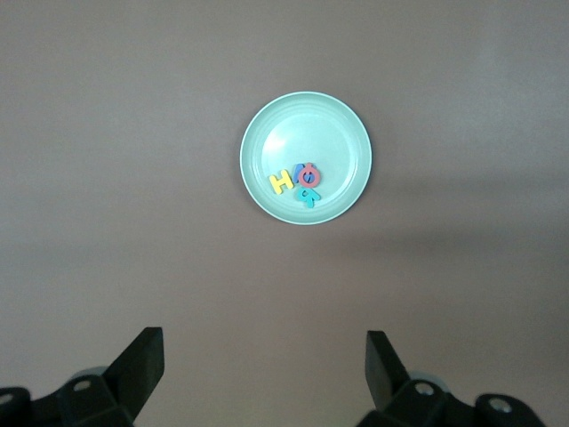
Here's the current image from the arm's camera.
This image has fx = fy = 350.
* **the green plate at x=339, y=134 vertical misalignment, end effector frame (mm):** 157 up
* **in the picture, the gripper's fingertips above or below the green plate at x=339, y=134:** below
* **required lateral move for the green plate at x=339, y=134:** right
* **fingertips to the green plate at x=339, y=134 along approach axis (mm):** 384
